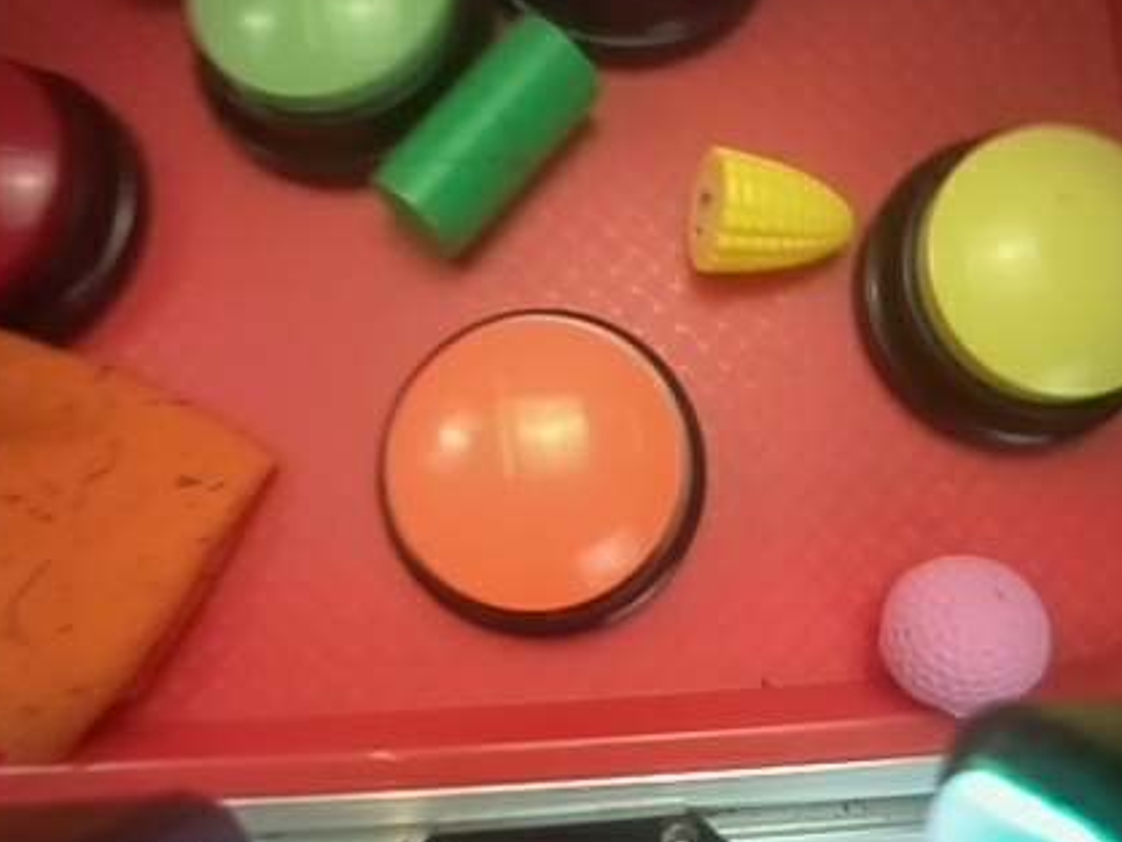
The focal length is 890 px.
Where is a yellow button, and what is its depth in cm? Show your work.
Pixel: (1058, 248)
Endpoints: (1056, 127), (1056, 402)
Span in the image = 402 - 127 = 275 px
Real span ≈ 7.0 cm
Distance = focal length × real span / span in the image = 890 × 7.0 / 275 = 22.7 cm
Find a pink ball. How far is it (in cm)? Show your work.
Pixel: (961, 617)
Endpoints: (884, 660), (1041, 605)
Span in the image = √((1041 - 884)² + (660 - 605)²) = 166 px
Real span ≈ 4.0 cm
Distance = focal length × real span / span in the image = 890 × 4.0 / 166 = 21.4 cm
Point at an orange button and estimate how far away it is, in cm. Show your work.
Pixel: (542, 442)
Endpoints: (383, 472), (700, 472)
Span in the image = 700 - 383 = 317 px
Real span ≈ 7.8 cm
Distance = focal length × real span / span in the image = 890 × 7.8 / 317 = 21.9 cm
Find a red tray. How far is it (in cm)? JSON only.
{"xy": [943, 6], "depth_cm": 26.0}
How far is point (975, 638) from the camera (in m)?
0.21
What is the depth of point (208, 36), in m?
0.22
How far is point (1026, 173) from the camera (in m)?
0.21
